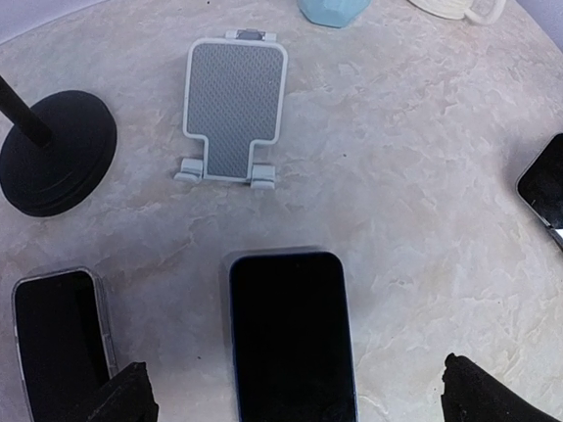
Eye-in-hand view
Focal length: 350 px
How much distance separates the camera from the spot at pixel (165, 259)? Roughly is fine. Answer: That's 22 centimeters.
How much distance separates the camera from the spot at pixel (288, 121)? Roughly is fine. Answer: That's 27 centimeters.
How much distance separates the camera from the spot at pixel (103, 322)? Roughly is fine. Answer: That's 19 centimeters.
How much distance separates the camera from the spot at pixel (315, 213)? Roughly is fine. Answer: That's 24 centimeters.
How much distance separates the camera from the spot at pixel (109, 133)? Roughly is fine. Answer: That's 24 centimeters.
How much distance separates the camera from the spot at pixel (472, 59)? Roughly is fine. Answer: That's 32 centimeters.
